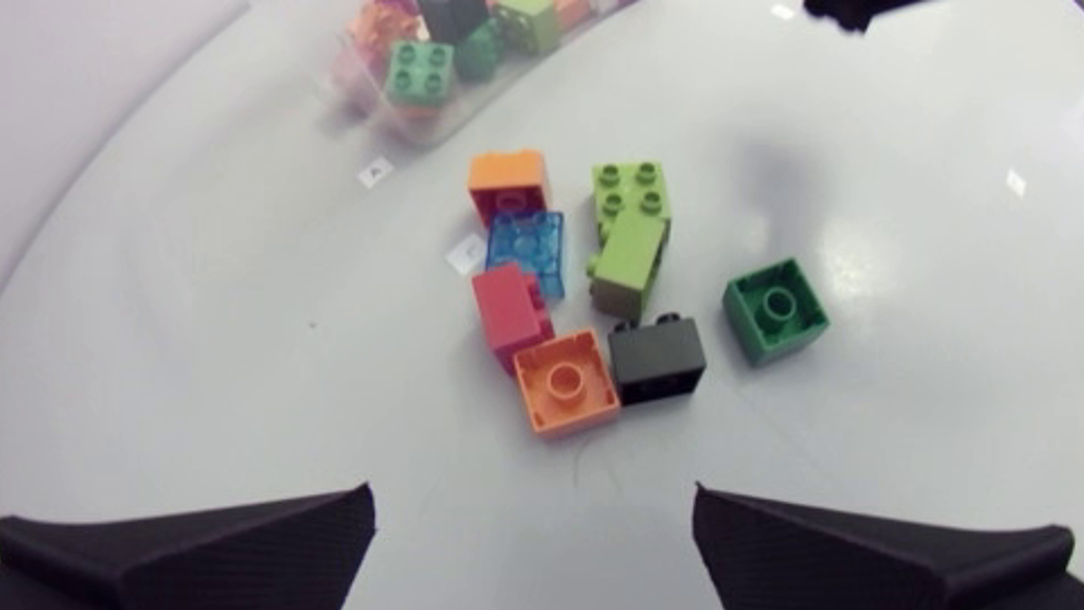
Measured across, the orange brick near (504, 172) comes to 33 mm.
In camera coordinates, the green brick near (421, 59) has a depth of 203 mm.
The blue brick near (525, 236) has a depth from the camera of 208 mm.
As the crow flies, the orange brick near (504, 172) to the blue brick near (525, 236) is 29 mm.
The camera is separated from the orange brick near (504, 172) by 205 mm.
